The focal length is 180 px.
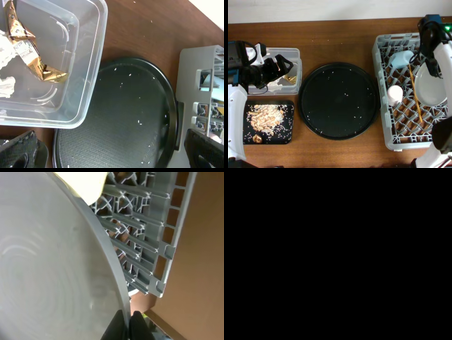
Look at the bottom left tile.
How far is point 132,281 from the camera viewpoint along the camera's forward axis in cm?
39.2

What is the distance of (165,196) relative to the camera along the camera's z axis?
330 millimetres

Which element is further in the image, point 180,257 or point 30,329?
point 180,257

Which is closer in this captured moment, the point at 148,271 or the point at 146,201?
the point at 146,201

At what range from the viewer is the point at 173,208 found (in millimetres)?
344

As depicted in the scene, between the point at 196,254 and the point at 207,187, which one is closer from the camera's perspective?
the point at 207,187

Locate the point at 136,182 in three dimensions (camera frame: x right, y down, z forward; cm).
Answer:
(4.6, -13.8, 32.7)

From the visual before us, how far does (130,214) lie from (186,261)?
0.203 meters

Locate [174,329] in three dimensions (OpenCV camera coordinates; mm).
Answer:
(209, 245, 570)

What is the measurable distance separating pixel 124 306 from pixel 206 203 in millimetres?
357

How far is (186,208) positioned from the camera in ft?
1.087

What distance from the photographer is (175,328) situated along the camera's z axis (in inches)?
22.05

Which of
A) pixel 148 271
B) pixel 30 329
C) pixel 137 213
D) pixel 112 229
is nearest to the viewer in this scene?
pixel 30 329

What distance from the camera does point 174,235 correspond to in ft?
1.163

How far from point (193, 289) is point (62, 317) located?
400mm

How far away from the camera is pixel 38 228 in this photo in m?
0.126

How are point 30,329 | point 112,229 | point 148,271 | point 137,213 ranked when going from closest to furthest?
point 30,329, point 112,229, point 137,213, point 148,271

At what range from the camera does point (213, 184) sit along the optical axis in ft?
1.090

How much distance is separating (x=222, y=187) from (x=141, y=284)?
0.259 meters

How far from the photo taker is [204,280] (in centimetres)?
41.2

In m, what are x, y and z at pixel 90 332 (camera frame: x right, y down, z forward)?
(-0.015, 0.053, 0.124)

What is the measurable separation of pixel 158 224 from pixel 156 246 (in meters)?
0.051

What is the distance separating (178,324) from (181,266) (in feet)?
0.690
